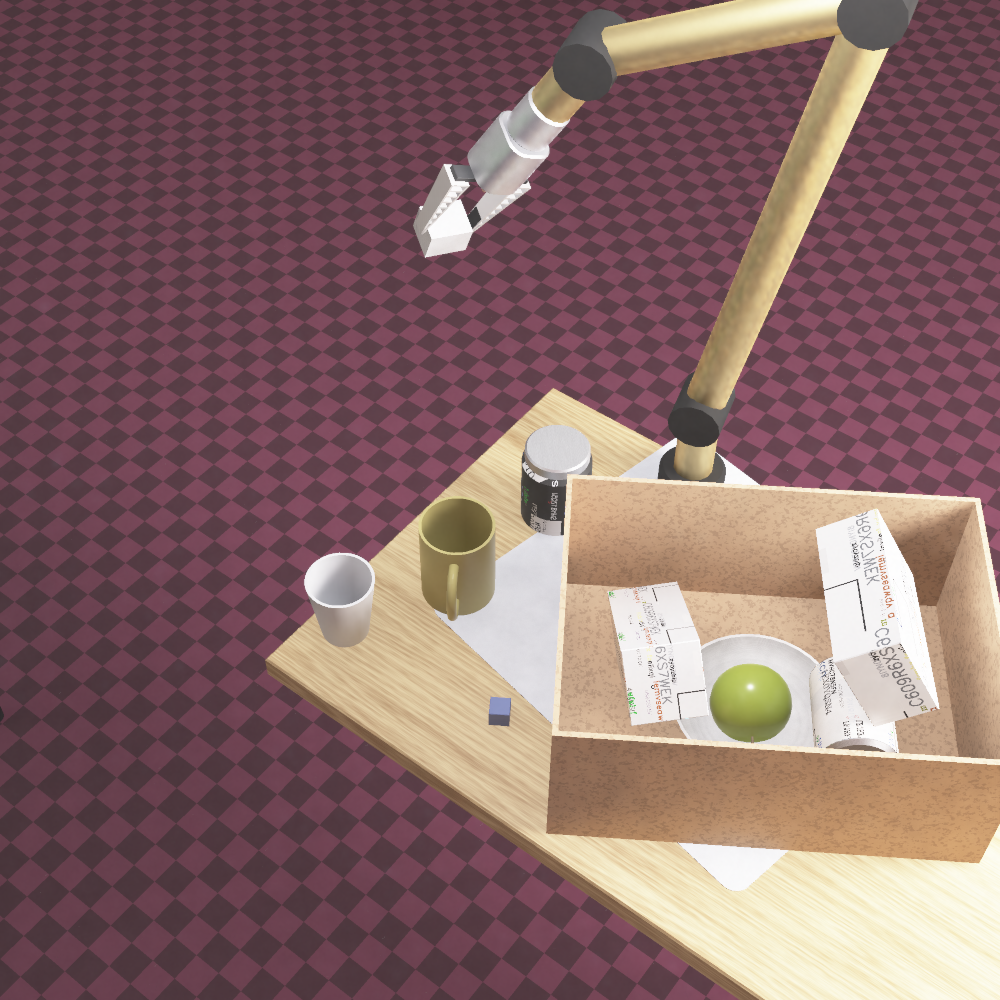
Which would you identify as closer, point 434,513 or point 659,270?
point 434,513

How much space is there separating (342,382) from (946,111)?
162.5 cm

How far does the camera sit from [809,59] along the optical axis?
3612mm

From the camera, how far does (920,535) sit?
4.855 feet

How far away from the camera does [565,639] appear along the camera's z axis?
153.2cm

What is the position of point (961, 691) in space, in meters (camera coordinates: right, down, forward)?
(0.449, 0.186, 1.446)

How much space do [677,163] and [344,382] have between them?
0.992m

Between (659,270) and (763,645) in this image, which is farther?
(659,270)

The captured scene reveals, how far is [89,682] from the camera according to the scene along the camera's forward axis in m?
2.408

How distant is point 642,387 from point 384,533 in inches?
23.75

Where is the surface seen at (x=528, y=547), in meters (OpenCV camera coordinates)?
(0.031, 0.052, 1.616)

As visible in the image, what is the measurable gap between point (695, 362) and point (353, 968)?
1369 mm

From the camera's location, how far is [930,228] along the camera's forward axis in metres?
3.186

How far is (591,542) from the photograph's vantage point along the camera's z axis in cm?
152.6

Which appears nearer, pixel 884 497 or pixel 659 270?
pixel 884 497

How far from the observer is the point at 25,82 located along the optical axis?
353.0 centimetres

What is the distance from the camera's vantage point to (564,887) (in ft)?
7.138
